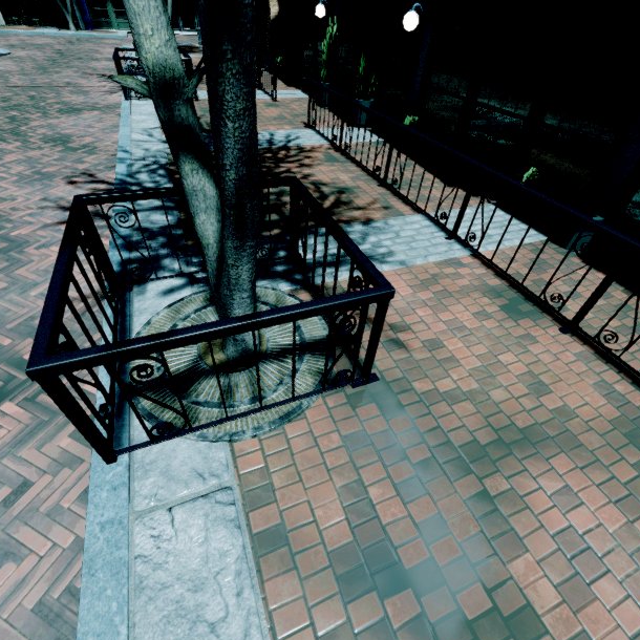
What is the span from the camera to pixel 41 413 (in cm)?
269

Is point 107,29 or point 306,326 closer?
point 306,326

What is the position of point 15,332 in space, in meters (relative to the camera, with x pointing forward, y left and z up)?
(3.29, 3.00, -0.12)

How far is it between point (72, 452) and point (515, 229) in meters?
6.10

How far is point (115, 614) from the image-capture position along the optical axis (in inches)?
68.8

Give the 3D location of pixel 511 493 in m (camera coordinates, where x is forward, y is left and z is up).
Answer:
(2.35, -1.33, -1.21)

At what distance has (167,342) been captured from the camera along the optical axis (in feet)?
5.84

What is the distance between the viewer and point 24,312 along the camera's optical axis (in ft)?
11.5

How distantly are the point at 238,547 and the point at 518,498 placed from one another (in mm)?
1887

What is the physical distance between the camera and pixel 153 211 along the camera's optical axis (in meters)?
4.95

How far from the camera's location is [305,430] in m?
2.59

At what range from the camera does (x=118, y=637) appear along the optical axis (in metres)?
1.69

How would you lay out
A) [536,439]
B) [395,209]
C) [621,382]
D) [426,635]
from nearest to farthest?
[426,635] < [536,439] < [621,382] < [395,209]

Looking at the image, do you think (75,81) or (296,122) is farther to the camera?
(75,81)

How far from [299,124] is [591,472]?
9.57 meters

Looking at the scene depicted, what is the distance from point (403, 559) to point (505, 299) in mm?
3055

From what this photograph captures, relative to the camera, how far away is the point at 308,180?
622cm

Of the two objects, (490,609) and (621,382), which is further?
(621,382)

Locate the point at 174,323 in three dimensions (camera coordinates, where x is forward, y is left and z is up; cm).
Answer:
(329, 143, -3)

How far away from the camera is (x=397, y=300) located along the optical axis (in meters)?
3.82

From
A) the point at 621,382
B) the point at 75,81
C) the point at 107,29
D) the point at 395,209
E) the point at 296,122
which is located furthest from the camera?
the point at 107,29

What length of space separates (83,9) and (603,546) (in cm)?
3734

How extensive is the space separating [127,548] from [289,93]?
13732mm
